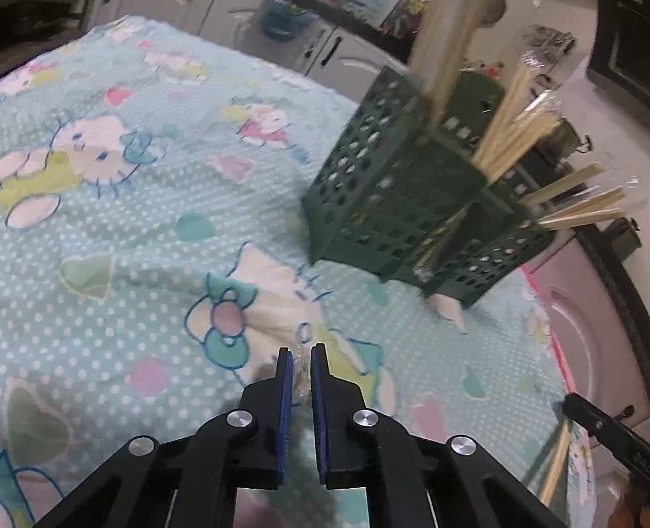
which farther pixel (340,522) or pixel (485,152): pixel (485,152)
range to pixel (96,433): 75 mm
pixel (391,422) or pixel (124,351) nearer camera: pixel (391,422)
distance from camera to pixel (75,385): 80 mm
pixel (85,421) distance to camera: 75 mm
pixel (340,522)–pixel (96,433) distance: 103 mm
